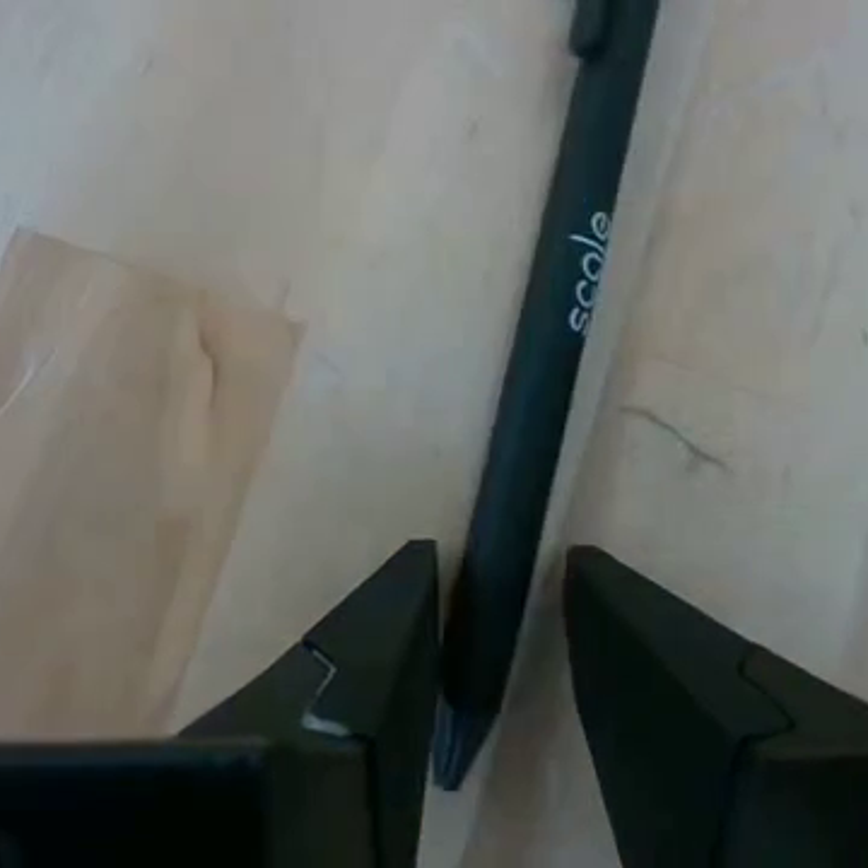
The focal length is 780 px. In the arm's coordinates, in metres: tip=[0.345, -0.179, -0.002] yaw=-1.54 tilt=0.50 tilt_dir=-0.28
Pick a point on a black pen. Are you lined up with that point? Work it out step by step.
Black pen: at (546, 365)
Spot straight below the gripper: (503, 577)
Error right in the picture ≈ 0.002 m
Error up in the picture ≈ 0.027 m
Picture right, in the arm's axes = (cos(yaw), sin(yaw)) = (cos(-1.54), sin(-1.54)) = (0.031, -1.000)
Picture up, in the arm's axes = (-sin(yaw), cos(yaw)) = (1.000, 0.031)
Move = error right * picture right + error up * picture up = 0.002 * (0.031, -1.000) + 0.027 * (1.000, 0.031) = (0.027, -0.001) m
Target = tip + move = (0.345, -0.179) + (0.027, -0.001) = (0.372, -0.180) m
Distance to move = sqrt(0.027^2 + (-0.001)^2) = 0.027 m
Lined up (within 0.02 m)? 0.027 >= 0.02, so no
